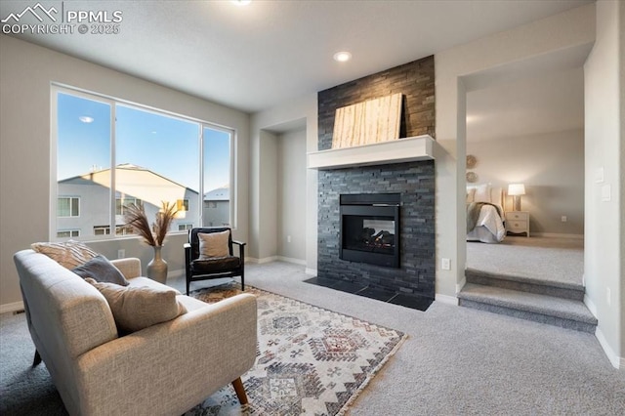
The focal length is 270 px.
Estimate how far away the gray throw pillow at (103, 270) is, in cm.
170.9
